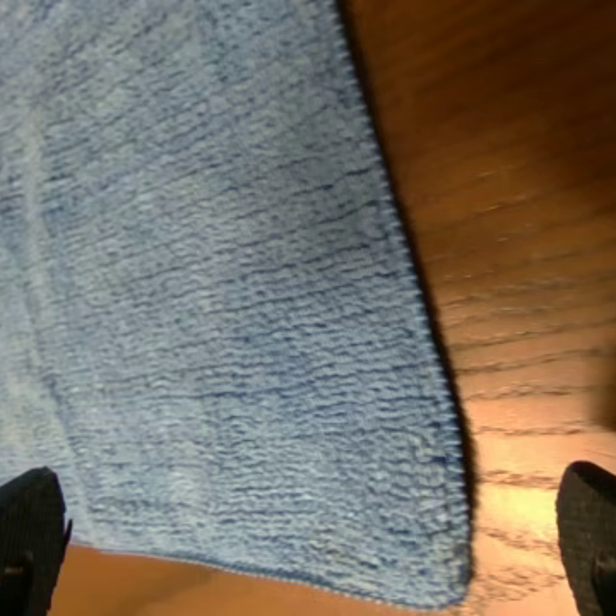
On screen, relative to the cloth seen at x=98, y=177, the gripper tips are lower.
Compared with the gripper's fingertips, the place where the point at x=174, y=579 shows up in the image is lower.
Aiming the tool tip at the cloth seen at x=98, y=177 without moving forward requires 6.0 cm left and 3.8 cm up.
